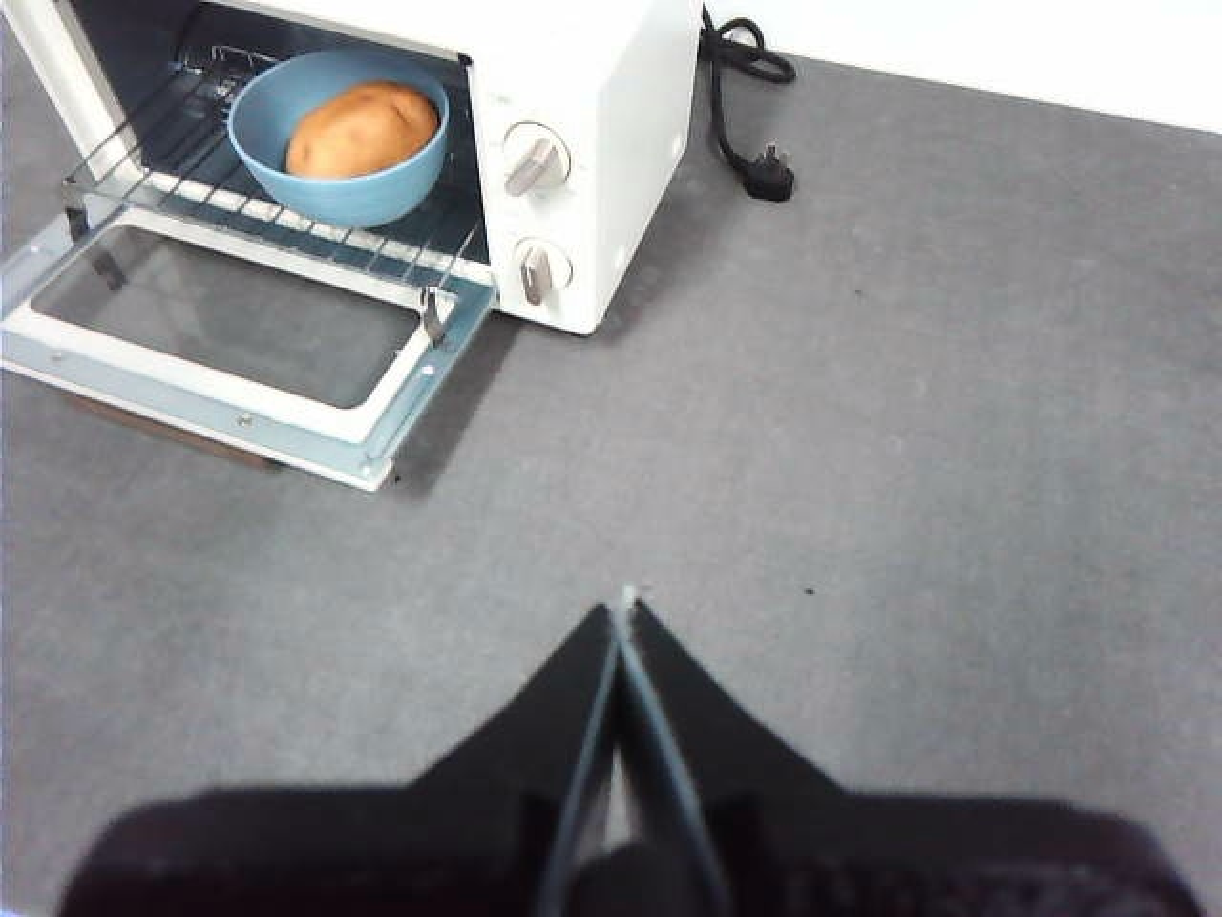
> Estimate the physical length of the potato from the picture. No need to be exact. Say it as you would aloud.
Eight centimetres.
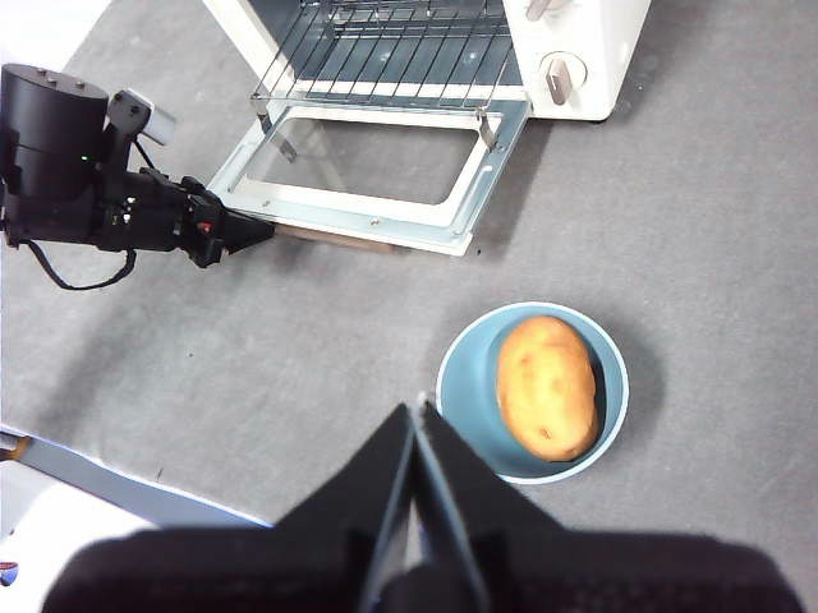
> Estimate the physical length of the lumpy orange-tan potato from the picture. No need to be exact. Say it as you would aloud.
Nine centimetres.
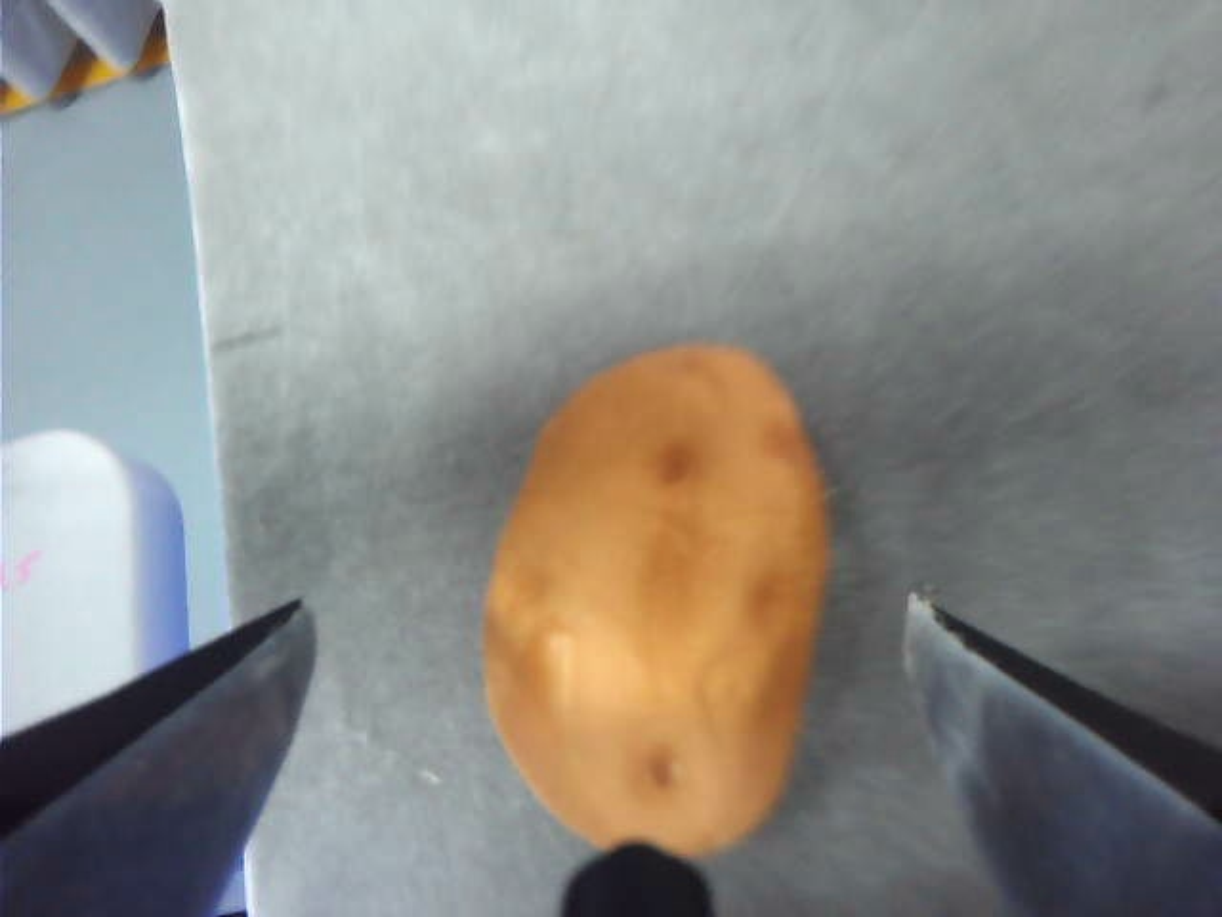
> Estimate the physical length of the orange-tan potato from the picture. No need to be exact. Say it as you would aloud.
Nine centimetres.
